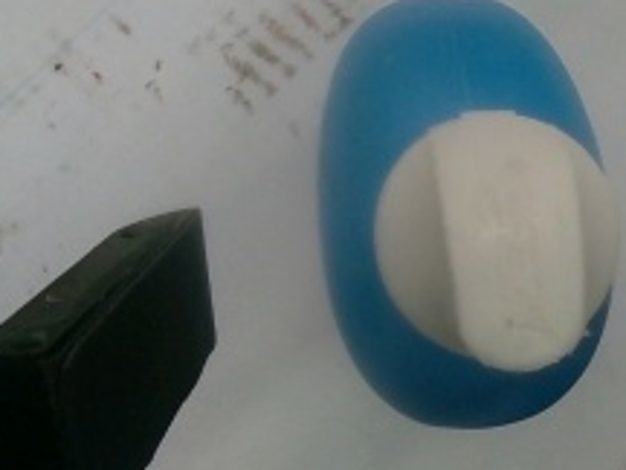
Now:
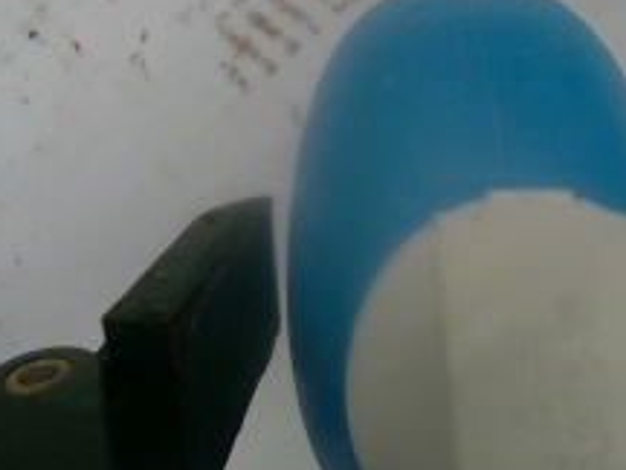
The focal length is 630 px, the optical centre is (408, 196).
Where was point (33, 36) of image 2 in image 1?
[58, 68]
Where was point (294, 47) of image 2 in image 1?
[291, 71]
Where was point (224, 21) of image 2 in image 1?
[229, 51]
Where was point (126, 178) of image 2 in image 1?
[143, 191]
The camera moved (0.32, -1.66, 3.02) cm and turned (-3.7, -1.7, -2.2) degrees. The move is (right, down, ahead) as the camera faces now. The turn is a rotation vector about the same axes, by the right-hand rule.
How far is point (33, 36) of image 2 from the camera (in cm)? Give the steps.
Same point in image 1: (58, 68)
Lens distortion: small
Without the rotation = (58, 68) rotated by (3.7, 1.7, 2.2) degrees = (83, 14)
Parallax in x = 83 − 33 = 50 px
Pixels from centre = 83 − 408 = -325 px
Depth = (focal length × move right − pixels from centre × move ahead) / parallax = (630 × 0.32 − (-325) × 3.02) / 50 = (201.6 − (-981.5)) / 50 = 1183.1 / 50 = 23.7 cm
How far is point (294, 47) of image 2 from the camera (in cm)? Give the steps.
Same point in image 1: (291, 71)
Lens distortion: small
Without the rotation = (291, 71) rotated by (3.7, 1.7, 2.2) degrees = (314, 25)
Parallax in y = 25 − 47 = -22 px
Pixels from centre = 25 − 196 = -171 px
Depth = (focal length × move down − pixels from centre × move ahead) / parallax = (630 × (-1.66) − (-171) × 3.02) / (-22) = (-1045.8 − (-516.42)) / (-22) = -529.38 / (-22) = 24.1 cm
